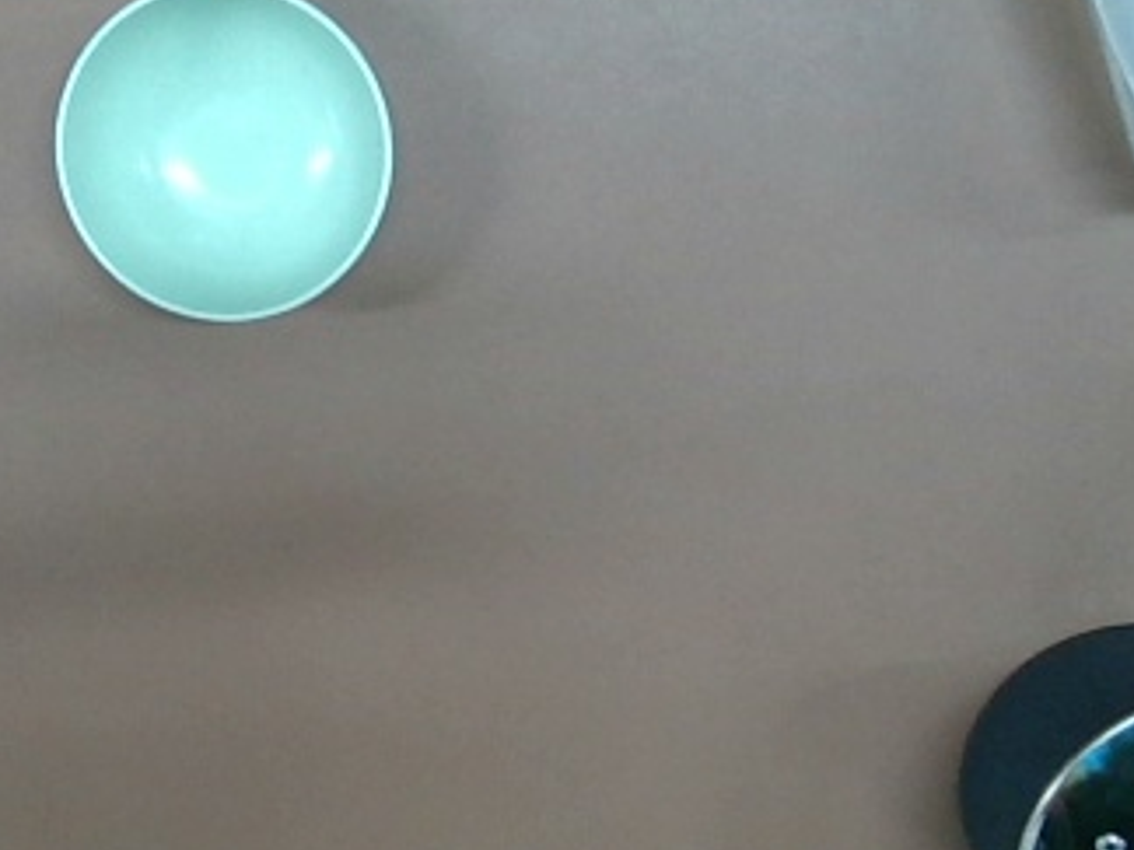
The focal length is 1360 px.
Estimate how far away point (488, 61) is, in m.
0.579
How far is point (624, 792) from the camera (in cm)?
64.5
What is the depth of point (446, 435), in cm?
61.3
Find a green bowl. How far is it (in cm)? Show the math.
Position in the image: (218, 134)
Endpoints: (57, 150), (390, 150)
Size in pixels = 390 - 57 = 333 px
True size ≈ 13.4 cm
Depth = focal length * true size / size in pixels = 1360 * 13.4 / 333 = 54.7 cm
